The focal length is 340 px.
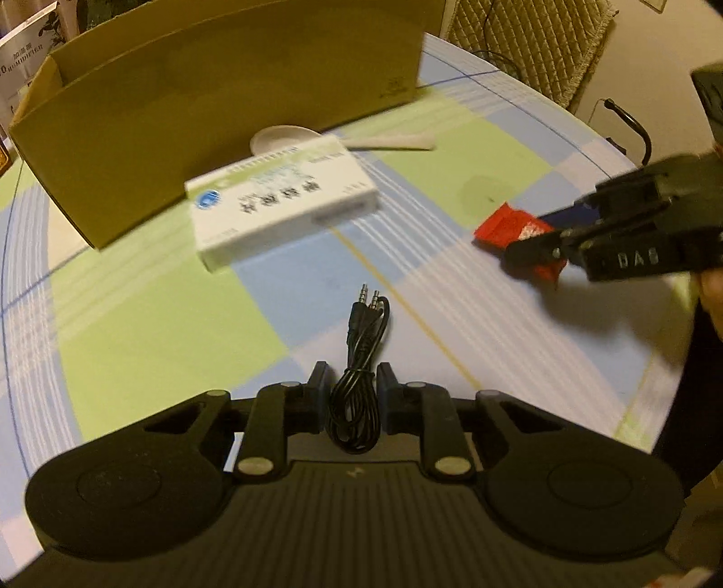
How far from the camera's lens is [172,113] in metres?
0.175

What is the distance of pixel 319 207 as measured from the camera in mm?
206

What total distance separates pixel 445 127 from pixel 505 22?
0.691 metres

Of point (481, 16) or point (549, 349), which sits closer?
point (549, 349)

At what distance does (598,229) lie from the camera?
0.134 metres

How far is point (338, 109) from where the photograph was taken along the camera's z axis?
26.6cm

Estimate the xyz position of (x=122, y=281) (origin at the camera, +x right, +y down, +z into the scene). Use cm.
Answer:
(-16.7, -0.6, 19.9)

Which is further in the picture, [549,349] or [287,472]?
[549,349]

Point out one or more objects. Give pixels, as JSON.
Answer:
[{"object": "coiled black audio cable", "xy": [359, 375]}]

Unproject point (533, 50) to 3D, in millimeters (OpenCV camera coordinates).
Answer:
(449, -608, 608)

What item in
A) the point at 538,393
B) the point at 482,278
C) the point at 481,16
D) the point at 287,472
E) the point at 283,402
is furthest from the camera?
the point at 481,16

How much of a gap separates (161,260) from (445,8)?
1.098 meters

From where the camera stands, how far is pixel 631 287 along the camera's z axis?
0.704ft

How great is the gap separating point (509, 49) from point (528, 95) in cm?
50.2

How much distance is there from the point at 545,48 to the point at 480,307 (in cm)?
81.8

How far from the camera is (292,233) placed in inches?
8.36

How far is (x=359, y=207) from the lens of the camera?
22.3cm

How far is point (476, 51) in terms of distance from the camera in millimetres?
730
